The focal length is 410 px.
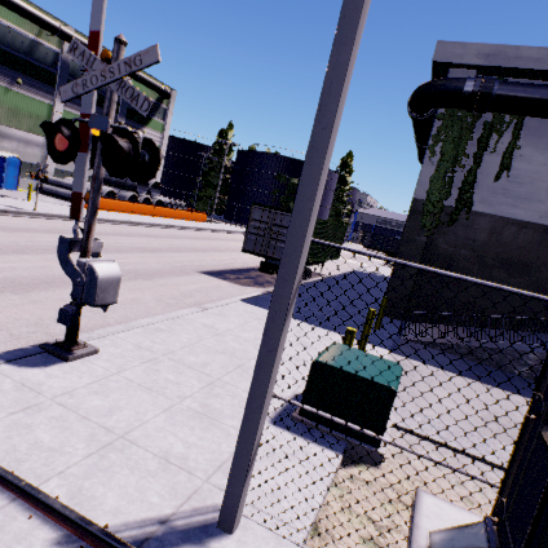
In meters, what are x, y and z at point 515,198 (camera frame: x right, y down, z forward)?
(9.05, -2.85, 15.88)

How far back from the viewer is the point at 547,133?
607 inches

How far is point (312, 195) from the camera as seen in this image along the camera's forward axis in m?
3.56

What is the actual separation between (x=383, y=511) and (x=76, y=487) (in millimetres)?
3618

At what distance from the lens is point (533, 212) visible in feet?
51.5

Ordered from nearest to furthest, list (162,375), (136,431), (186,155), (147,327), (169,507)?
(169,507) → (136,431) → (162,375) → (147,327) → (186,155)

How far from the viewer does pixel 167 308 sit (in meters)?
12.0

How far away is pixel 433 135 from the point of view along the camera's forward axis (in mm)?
16272

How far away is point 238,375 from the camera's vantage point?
25.7 ft

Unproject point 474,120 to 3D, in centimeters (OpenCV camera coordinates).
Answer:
(769, -588, 1615)

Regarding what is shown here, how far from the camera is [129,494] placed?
4.22 metres

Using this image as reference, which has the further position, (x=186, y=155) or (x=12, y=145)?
(x=186, y=155)

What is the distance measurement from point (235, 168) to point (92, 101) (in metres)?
67.4

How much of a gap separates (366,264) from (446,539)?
4639cm

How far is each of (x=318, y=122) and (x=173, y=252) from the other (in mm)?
19927

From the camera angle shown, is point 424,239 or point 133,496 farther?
point 424,239

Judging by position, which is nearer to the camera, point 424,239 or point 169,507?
point 169,507

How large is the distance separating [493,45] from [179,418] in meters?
16.5

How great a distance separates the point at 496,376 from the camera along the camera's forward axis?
40.5 feet

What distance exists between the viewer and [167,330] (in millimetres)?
9341

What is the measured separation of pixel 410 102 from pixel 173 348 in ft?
46.5

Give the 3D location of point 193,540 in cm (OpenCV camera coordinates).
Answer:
(-77, 251, 386)

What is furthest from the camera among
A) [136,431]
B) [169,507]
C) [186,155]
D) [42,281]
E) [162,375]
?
[186,155]
